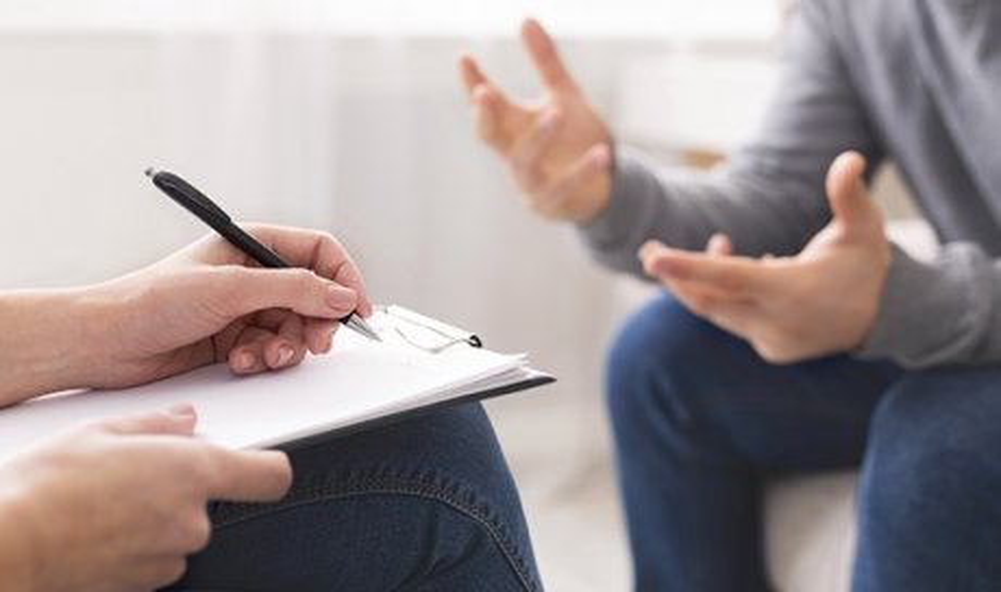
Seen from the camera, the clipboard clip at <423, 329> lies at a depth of 997 mm.
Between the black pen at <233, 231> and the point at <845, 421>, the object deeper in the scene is the point at <845, 421>.
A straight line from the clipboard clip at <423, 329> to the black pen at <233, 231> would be 113 mm long.
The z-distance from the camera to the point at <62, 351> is 964 mm.
